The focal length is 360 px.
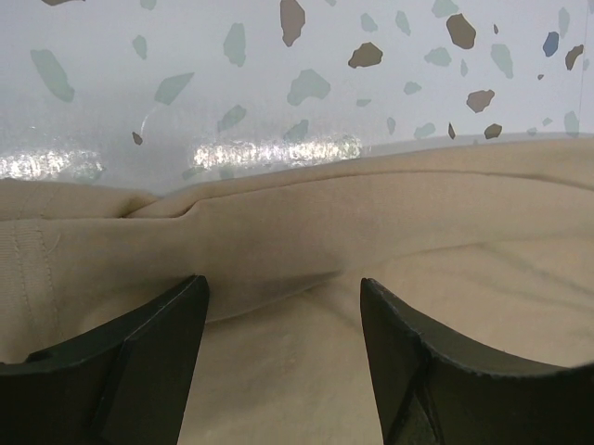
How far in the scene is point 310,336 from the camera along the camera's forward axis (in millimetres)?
186

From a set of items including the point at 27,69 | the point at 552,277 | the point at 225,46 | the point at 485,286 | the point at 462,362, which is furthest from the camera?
the point at 552,277

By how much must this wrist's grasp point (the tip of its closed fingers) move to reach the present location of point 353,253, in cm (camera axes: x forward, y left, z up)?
(3.1, -3.3, 1.1)

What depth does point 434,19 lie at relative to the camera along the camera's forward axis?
0.610ft

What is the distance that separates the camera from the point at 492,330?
0.759ft

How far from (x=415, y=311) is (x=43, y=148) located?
0.466 ft

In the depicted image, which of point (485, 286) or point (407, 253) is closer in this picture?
point (407, 253)

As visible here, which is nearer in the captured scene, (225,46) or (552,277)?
(225,46)

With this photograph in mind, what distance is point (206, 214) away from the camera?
0.488 feet

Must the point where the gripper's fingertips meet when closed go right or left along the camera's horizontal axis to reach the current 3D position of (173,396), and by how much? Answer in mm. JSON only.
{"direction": "left", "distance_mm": 31}

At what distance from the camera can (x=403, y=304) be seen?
4.36 inches

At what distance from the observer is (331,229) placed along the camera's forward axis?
0.17 m

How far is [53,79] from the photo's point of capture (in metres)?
0.13

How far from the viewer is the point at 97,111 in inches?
5.40

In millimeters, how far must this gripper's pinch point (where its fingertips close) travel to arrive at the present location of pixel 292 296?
31

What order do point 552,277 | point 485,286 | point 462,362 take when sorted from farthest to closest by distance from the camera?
point 552,277, point 485,286, point 462,362

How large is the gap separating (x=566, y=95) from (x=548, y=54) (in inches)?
1.21

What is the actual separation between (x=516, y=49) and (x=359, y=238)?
149 millimetres

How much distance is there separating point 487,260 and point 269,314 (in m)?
0.14

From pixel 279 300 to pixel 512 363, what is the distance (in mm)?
120

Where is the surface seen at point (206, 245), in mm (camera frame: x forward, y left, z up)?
(150, 40, -8)

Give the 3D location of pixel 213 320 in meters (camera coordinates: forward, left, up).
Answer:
(0.163, 0.040, -0.043)

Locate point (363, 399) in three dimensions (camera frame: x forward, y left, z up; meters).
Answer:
(0.201, -0.034, -0.097)

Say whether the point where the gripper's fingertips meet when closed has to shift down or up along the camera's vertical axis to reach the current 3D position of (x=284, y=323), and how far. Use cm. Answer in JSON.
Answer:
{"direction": "down", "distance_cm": 2.4}

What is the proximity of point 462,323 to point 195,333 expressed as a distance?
16.7 centimetres

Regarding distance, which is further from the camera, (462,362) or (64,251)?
(64,251)

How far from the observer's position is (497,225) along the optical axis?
21.4cm
